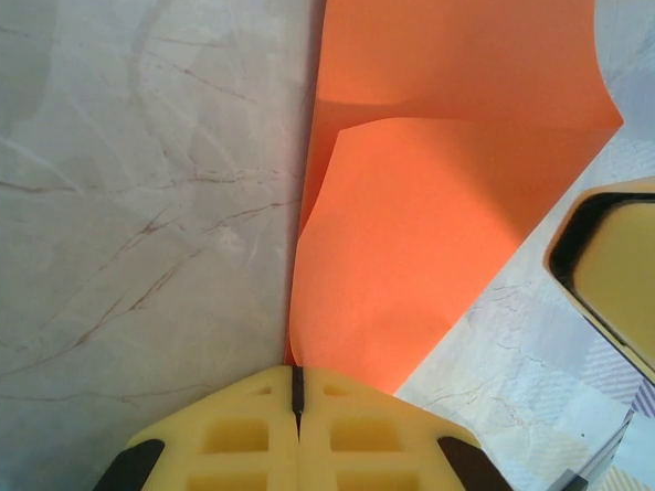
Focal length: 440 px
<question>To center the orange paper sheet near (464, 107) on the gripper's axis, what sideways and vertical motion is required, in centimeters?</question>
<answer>To line the gripper up with the orange paper sheet near (464, 107) in its own frame, it should move 3.8 centimeters to the right and 5.4 centimeters up.</answer>
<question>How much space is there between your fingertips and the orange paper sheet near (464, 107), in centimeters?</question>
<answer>About 7.3 centimeters from the orange paper sheet near (464, 107).</answer>
